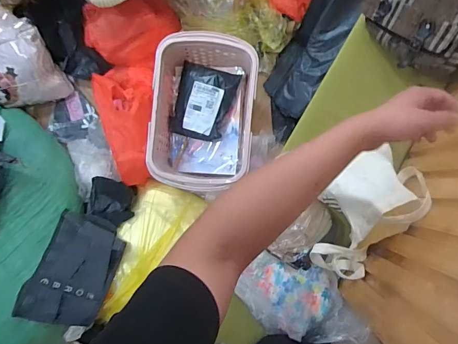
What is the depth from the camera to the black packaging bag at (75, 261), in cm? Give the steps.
Edges: (95, 216), (49, 324)
Actual span across the line of sight ≈ 37.8 cm
Span in pixels = √((95 - 49)² + (324 - 216)²) = 117 px
Focal length ≈ 370 px
Depth = focal length × actual span / span in pixels = 370 × 37.8 / 117 = 119.5 cm
